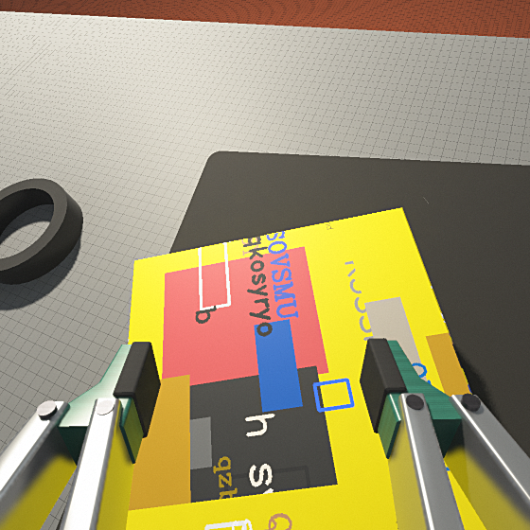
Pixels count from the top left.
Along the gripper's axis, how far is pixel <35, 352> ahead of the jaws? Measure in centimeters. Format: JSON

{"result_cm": 12.4}

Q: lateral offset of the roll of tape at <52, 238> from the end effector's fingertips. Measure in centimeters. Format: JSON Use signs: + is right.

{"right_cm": -17.3}

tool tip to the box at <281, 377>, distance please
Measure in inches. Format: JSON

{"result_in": 2.1}

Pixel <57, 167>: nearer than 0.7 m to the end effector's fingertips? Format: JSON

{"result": true}

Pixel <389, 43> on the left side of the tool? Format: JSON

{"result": false}

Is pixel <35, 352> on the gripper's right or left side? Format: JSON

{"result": "left"}

